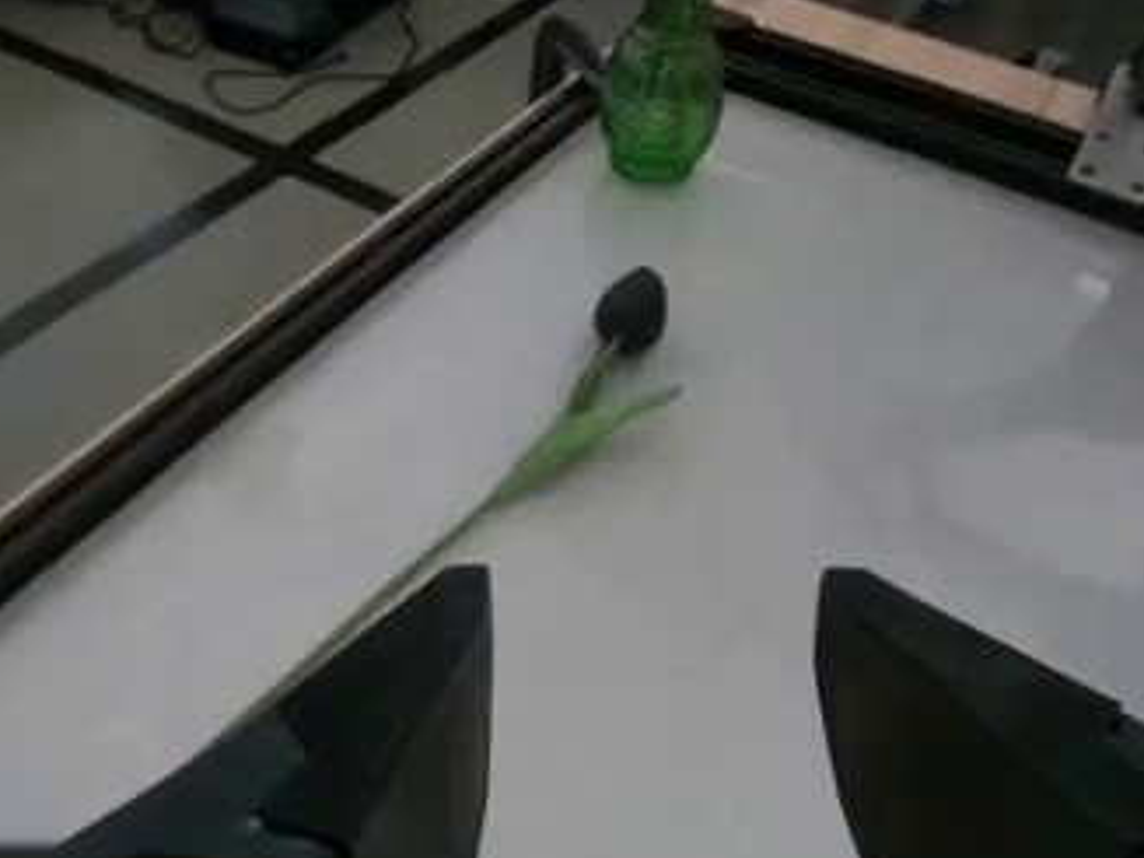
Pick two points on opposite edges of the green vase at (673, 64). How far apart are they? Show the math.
Physical span ≈ 6.4 cm
Opposite edges: (606, 64), (718, 64)
Span in the image = 718 - 606 = 112 px
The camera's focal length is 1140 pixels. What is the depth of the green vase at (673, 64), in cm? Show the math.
Depth = focal length × physical span / span in the image = 1140 × 6.4 / 112 = 65.1 cm
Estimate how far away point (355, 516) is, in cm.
47.8
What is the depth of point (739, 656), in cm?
44.5
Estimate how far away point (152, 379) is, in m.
1.736
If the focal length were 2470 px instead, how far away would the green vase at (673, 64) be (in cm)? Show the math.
Depth = focal length × physical span / span in the image = 2470 × 6.4 / 112 = 141.1 cm
